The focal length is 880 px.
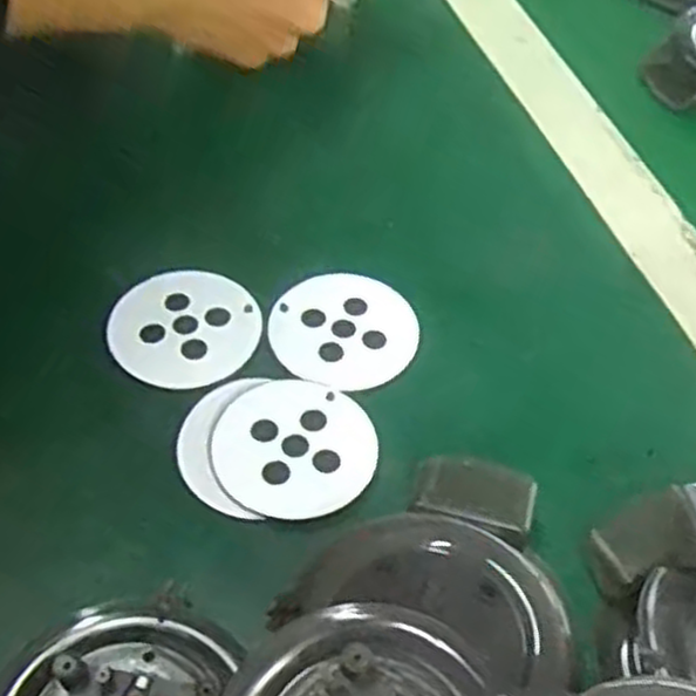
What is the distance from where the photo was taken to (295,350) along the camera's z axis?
14.49 inches

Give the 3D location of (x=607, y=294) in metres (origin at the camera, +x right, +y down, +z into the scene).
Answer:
(0.116, -0.023, 0.394)

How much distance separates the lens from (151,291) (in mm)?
380

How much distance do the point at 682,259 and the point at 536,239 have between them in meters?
0.068

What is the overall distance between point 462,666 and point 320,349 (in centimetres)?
15.1

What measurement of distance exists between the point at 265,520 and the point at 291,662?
7.1cm

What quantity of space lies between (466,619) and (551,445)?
9.7cm

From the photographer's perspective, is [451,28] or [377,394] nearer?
[377,394]

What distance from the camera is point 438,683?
25.8 cm

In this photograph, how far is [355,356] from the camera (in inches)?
14.52

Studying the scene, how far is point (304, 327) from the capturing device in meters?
0.377

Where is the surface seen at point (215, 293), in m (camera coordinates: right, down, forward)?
(-0.056, -0.022, 0.384)

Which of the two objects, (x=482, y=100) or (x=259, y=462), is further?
(x=482, y=100)

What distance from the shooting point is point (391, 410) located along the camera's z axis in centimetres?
35.3

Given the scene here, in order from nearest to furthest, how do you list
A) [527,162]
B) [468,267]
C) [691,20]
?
[468,267], [527,162], [691,20]

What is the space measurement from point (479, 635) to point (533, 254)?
7.67 inches

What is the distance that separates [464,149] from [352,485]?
8.04 inches

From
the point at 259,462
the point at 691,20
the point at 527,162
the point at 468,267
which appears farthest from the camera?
the point at 691,20

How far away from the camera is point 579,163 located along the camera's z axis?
448 mm

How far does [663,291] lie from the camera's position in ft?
1.300

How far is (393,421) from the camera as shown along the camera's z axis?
0.351 metres

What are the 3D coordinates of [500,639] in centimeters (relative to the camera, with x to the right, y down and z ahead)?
(4.9, 9.4, 27.5)

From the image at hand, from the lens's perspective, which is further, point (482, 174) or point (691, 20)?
point (691, 20)
